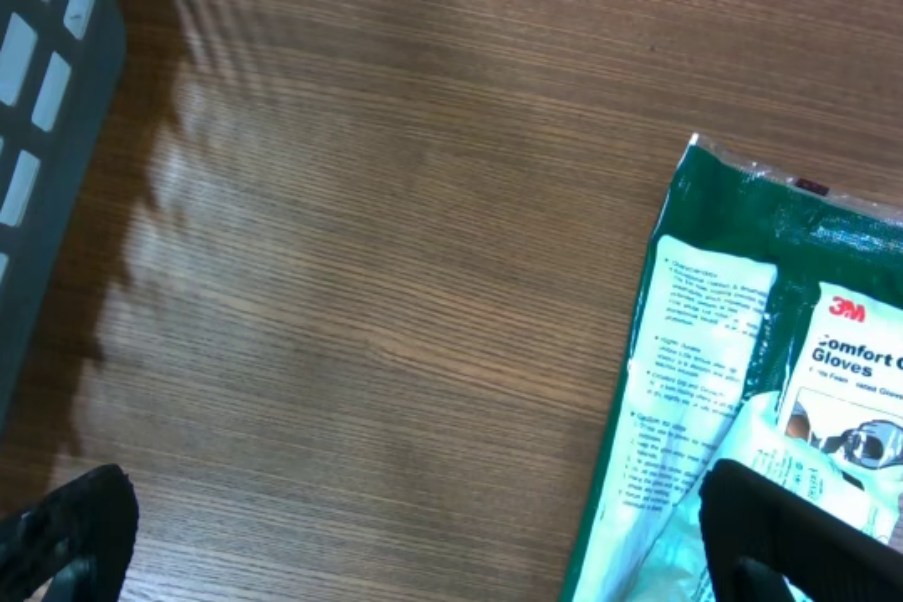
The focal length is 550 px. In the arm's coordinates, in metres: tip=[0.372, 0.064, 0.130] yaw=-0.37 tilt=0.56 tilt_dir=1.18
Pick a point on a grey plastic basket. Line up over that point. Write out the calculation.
Grey plastic basket: pixel (0, 66)
Going straight down, the gripper lands at: (411, 412)
Gap right in the image ≈ -0.128 m
Gap up in the image ≈ 0.110 m
Image right, in the arm's axes = (cos(yaw), sin(yaw)) = (cos(-0.37), sin(-0.37)) = (0.932, -0.362)
Image up, in the arm's axes = (-sin(yaw), cos(yaw)) = (0.362, 0.932)
Move = gap right · image right + gap up · image up = -0.128 · (0.932, -0.362) + 0.110 · (0.362, 0.932) = (-0.079, 0.149) m
Goal = tip + move = (0.372, 0.064) + (-0.079, 0.149) = (0.293, 0.213) m
Length of the move = √((-0.079)² + 0.149²) = 0.169 m
Already lined up (within 0.02 m)? 0.169 ≥ 0.02, so no
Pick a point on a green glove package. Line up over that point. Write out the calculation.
Green glove package: pixel (791, 310)
Going straight down, the gripper lands at: (411, 412)
Gap right in the image ≈ 0.163 m
Gap up in the image ≈ 0.046 m
Image right, in the arm's axes = (cos(yaw), sin(yaw)) = (cos(-0.37), sin(-0.37)) = (0.932, -0.362)
Image up, in the arm's axes = (-sin(yaw), cos(yaw)) = (0.362, 0.932)
Move = gap right · image right + gap up · image up = 0.163 · (0.932, -0.362) + 0.046 · (0.362, 0.932) = (0.169, -0.016) m
Goal = tip + move = (0.372, 0.064) + (0.169, -0.016) = (0.541, 0.048) m
Length of the move = √(0.169² + (-0.016)²) = 0.170 m
Already lined up (within 0.02 m)? 0.170 ≥ 0.02, so no
